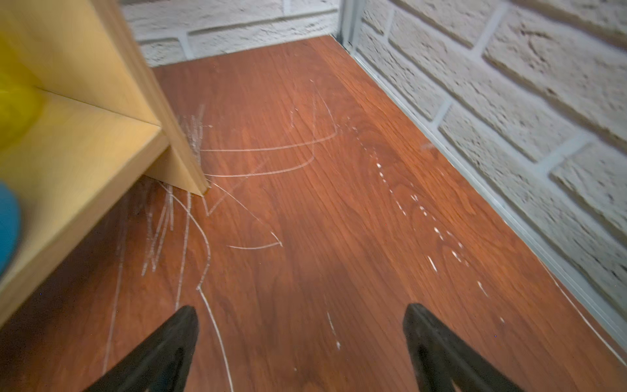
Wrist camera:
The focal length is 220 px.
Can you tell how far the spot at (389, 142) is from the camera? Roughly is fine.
25 centimetres
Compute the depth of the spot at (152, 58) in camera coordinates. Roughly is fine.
36 centimetres
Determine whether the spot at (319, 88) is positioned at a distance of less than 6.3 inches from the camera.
nope
